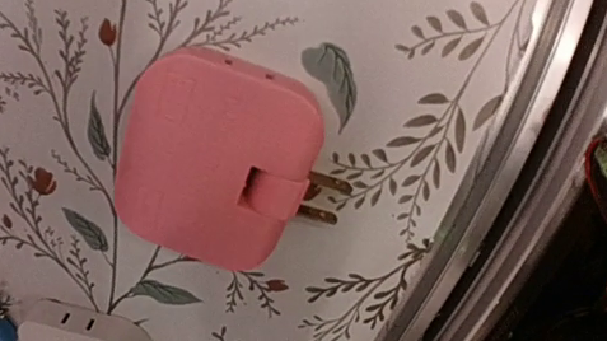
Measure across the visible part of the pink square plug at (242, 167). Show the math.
Real size: about 5.7 cm
Edges: (128, 128), (307, 190)
Size in the image = sqrt((307 - 128)^2 + (190 - 128)^2) = 189 px
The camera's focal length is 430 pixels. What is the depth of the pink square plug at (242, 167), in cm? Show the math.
Depth = focal length * real size / size in the image = 430 * 5.7 / 189 = 13.0 cm
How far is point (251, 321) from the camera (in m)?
0.175
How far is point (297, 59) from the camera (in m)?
0.127
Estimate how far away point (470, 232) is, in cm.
16.9
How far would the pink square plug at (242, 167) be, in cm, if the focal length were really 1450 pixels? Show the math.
Depth = focal length * real size / size in the image = 1450 * 5.7 / 189 = 43.7 cm
